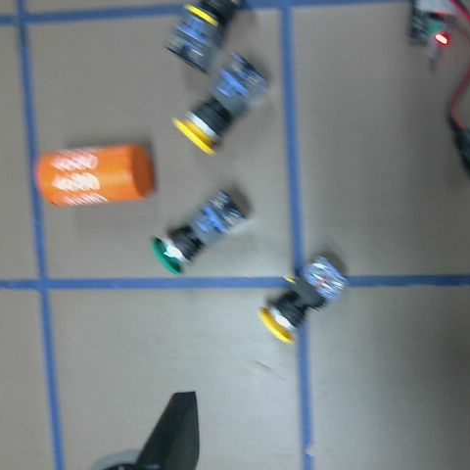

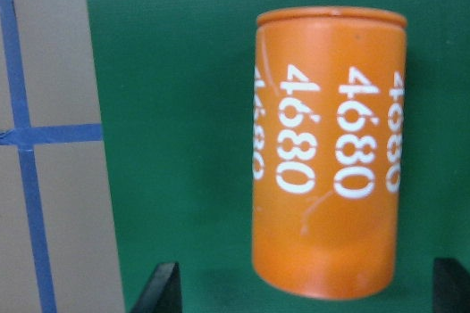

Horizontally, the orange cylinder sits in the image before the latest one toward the left.
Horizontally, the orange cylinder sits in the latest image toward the right.
